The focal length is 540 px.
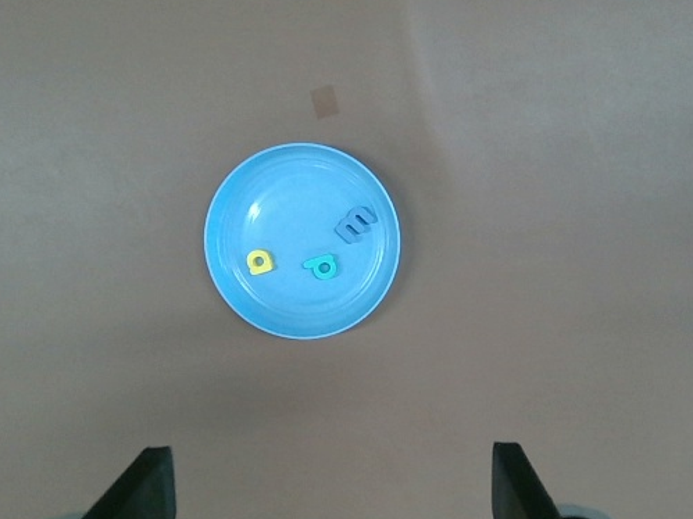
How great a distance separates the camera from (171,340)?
23.39 inches

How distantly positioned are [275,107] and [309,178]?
80 millimetres

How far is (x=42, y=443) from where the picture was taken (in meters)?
0.622

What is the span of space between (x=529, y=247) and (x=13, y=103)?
562mm

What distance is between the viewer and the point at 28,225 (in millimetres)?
590

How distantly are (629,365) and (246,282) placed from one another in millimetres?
414

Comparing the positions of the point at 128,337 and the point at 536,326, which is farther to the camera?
the point at 128,337

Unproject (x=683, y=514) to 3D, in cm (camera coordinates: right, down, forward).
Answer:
(36.9, 27.9, 57.2)

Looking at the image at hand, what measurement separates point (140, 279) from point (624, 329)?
0.516 metres

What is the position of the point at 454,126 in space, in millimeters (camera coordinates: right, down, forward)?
(110, -135, 540)

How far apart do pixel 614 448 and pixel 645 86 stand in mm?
381

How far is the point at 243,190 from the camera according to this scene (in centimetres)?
55.6

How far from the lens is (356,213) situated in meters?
0.551

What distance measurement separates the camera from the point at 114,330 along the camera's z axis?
0.598 meters

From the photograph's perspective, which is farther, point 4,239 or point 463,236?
point 4,239

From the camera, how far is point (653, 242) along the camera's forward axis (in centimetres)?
53.8

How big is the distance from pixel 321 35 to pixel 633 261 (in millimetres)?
395

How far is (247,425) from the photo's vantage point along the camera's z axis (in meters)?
0.599

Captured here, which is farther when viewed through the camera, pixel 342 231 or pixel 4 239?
pixel 4 239

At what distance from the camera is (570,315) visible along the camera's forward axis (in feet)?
1.820

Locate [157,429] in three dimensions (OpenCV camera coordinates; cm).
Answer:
(-21.0, 18.9, 60.8)
